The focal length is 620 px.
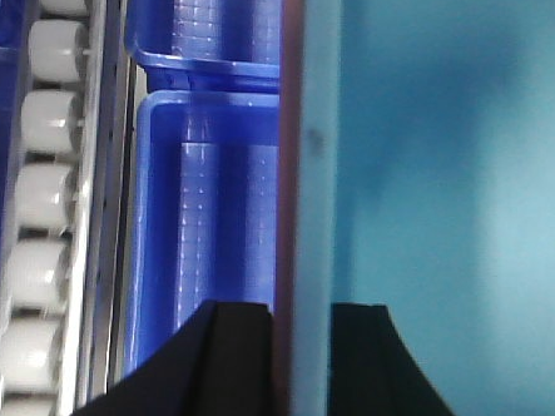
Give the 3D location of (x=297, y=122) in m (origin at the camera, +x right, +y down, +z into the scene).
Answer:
(0.003, -0.013, 0.097)

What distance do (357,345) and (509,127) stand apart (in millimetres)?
109

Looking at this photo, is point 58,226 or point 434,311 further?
point 58,226

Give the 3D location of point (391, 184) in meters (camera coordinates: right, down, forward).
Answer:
(0.035, -0.007, 0.191)

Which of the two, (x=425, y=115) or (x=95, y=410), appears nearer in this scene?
(x=95, y=410)

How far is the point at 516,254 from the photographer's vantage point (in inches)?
6.87

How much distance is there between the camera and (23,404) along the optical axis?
28.4 centimetres

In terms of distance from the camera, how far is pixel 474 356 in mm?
182

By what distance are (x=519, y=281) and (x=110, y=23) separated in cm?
29.2

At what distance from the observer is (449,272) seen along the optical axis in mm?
179

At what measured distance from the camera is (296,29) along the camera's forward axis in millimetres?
98

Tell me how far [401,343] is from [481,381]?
0.096m

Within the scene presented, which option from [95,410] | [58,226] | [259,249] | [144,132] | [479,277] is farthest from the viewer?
[259,249]

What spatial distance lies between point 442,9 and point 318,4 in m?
0.118

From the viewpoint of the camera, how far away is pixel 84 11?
13.81 inches

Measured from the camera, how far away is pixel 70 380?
29.3cm

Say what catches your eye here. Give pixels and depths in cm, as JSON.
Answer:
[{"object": "blue box", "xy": [511, 187], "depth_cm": 17.6}, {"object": "roller track", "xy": [45, 187], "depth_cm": 30.2}]

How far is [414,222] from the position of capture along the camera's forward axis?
0.186 meters
